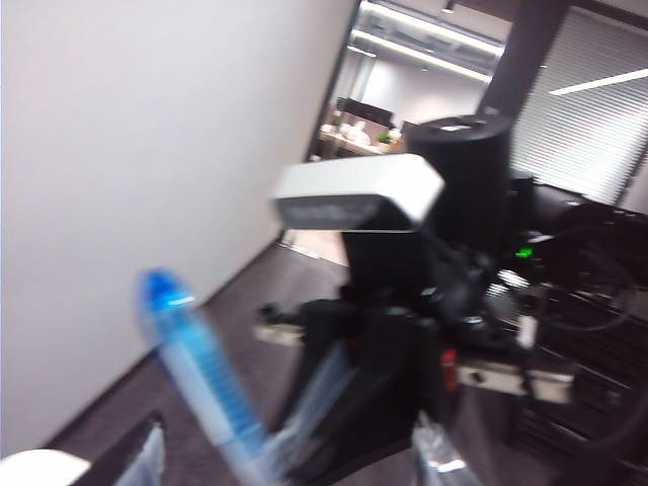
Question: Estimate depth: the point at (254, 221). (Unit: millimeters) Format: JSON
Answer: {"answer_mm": 2506}

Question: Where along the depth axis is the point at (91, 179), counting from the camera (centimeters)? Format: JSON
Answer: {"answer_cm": 112.3}

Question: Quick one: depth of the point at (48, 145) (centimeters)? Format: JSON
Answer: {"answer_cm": 94.7}

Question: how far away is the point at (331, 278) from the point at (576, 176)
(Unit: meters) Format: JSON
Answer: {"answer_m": 1.827}

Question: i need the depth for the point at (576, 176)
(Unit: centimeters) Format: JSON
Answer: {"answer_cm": 316.5}

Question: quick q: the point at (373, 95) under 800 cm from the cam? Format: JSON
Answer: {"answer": true}

